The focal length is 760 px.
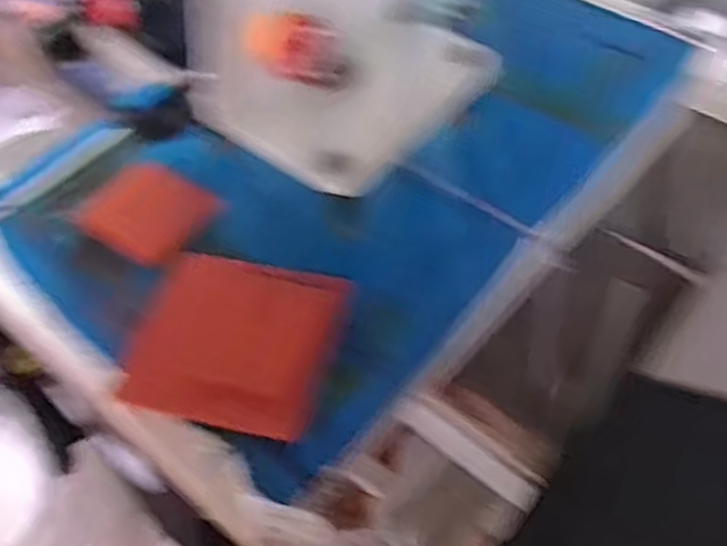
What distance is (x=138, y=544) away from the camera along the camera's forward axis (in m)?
1.29

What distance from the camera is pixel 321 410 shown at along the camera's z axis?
514mm

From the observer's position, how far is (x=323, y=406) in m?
0.52

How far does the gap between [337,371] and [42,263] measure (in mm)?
272

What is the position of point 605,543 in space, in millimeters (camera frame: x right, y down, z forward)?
(197, 220, 623)

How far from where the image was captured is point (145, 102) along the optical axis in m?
0.44

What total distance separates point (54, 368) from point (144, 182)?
0.541 ft

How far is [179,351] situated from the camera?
1.743 feet

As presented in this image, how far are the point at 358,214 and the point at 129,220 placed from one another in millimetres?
188

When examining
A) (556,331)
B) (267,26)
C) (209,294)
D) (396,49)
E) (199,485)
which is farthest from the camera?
(556,331)

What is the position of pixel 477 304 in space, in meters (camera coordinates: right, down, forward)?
(0.086, 0.024, 0.572)

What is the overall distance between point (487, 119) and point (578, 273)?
0.541ft

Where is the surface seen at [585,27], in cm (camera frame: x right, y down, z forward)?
(20.3, -22.4, 69.6)

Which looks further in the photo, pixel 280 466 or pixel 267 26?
pixel 280 466

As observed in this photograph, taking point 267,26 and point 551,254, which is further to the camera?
point 551,254

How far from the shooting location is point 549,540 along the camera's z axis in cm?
63.5

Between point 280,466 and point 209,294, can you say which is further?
point 209,294

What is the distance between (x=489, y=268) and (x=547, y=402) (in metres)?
0.15

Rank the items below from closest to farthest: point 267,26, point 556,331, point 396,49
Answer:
1. point 267,26
2. point 396,49
3. point 556,331

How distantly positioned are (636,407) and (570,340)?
0.262 feet

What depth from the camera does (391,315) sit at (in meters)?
0.56

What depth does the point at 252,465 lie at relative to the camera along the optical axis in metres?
0.49

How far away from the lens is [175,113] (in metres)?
0.44
